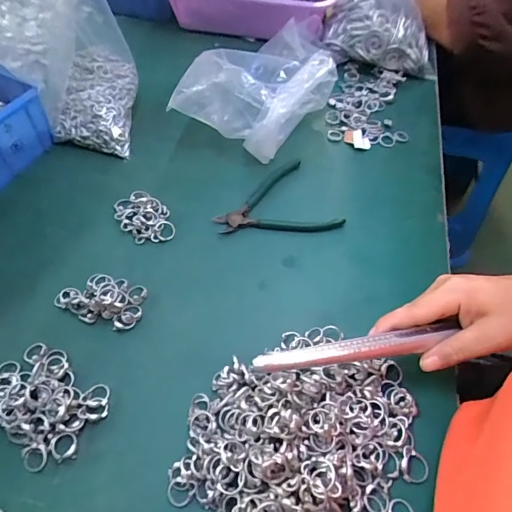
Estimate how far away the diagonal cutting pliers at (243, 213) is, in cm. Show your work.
Edges: (213, 220), (345, 220)
Real size parallel to the image plane ≈ 16.3 cm
Size in the image = 345 − 213 = 132 px
Focal length ≈ 410 px
Depth = focal length × real size ÷ size in the image = 410 × 16.3 ÷ 132 = 50.6 cm
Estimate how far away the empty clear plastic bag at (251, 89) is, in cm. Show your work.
Edges: (317, 16), (210, 126)
Real size parallel to the image plane ≈ 20.1 cm
Size in the image = √((317 − 210)² + (126 − 16)²) = 153 px
Depth = focal length × real size ÷ size in the image = 410 × 20.1 ÷ 153 = 53.9 cm
